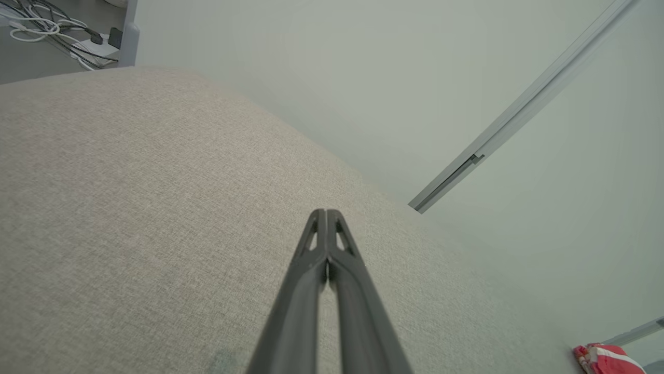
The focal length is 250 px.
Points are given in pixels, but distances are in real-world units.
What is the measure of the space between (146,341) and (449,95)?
78.9 centimetres

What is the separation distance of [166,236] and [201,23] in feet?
2.535

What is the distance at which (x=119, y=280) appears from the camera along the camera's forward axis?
0.155 meters

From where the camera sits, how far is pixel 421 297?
0.969ft

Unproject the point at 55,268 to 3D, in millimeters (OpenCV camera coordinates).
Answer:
(-163, 41, 141)

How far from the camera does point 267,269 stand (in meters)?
0.214

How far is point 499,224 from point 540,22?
0.583m

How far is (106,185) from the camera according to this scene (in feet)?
0.625

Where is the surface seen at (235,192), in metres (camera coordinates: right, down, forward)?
(-0.097, -0.007, 0.255)

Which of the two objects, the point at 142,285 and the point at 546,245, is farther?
the point at 546,245

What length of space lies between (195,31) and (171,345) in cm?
85.3

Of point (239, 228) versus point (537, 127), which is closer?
point (239, 228)

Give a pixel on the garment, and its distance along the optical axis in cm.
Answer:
[607,360], 40.7 cm

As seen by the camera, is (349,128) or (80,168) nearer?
(80,168)

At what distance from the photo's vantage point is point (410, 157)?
78.7cm

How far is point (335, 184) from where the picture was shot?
0.382m

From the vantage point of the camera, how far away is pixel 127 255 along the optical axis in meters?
0.166

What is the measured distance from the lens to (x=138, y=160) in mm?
222
